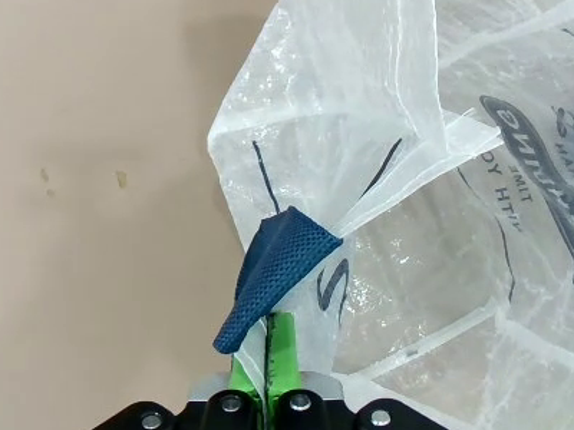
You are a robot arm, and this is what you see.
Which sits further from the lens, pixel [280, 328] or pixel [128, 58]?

pixel [128, 58]

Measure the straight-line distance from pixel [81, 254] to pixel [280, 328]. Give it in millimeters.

273

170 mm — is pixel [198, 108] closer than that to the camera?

No

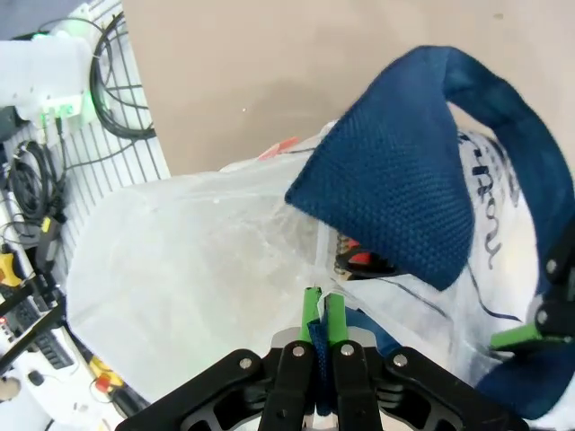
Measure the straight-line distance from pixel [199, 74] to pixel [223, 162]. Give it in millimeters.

104

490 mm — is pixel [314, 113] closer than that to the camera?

Yes

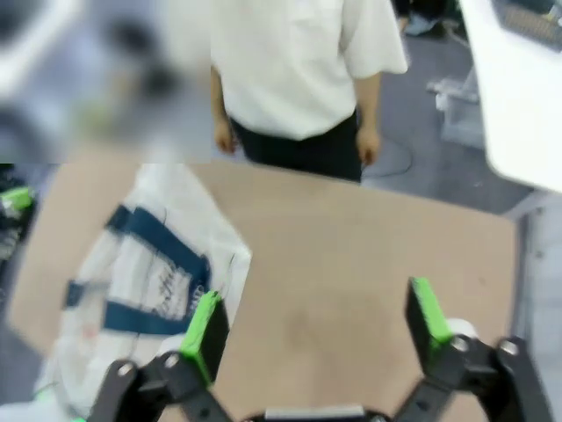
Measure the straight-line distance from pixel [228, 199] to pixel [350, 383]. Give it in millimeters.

444

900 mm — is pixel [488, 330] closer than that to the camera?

Yes

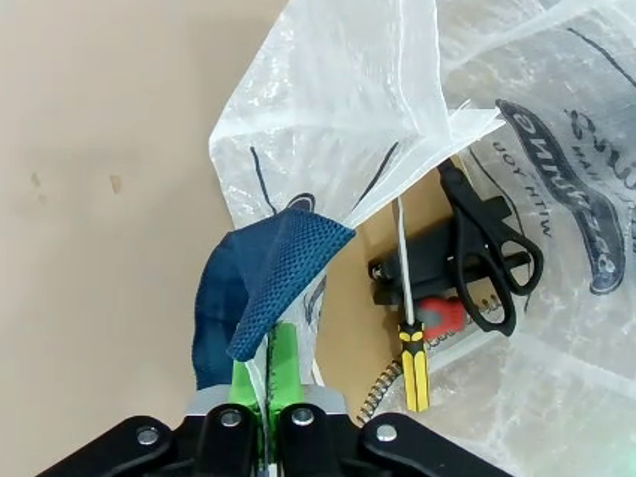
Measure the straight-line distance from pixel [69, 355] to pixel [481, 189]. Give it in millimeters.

324

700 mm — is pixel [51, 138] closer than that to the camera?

Yes

